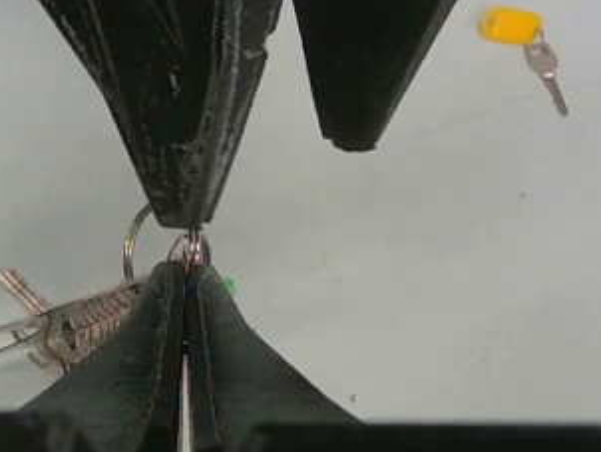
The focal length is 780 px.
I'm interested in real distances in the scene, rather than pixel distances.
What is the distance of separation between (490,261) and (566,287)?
0.183 ft

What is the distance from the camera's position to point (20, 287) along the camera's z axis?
0.324 metres

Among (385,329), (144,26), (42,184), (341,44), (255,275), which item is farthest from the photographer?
(385,329)

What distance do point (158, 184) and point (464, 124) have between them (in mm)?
375

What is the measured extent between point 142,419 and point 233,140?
0.221 ft

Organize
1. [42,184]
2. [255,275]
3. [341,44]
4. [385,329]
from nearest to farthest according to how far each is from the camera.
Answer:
[341,44] → [42,184] → [255,275] → [385,329]

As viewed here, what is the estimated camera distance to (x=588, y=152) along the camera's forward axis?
1.767 feet

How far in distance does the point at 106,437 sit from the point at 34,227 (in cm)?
28.3

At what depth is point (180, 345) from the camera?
4.00 inches

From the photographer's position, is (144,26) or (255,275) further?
(255,275)

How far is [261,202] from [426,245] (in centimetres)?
10.3

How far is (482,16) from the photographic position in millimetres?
531

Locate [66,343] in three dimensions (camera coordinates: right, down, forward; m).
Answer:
(-0.101, 0.051, 0.327)

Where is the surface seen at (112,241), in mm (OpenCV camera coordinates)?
(-87, 7, 352)

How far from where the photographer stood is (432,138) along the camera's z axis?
47.4cm

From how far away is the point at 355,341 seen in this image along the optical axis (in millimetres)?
401

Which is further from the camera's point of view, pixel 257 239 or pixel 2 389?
pixel 257 239

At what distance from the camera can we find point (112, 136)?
0.368m

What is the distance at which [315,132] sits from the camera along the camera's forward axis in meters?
0.431

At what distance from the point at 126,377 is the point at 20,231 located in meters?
0.264

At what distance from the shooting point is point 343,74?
6.70 inches

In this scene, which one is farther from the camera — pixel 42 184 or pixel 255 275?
pixel 255 275

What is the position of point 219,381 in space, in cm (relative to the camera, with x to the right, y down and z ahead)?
(-0.9, 1.8, 8.9)
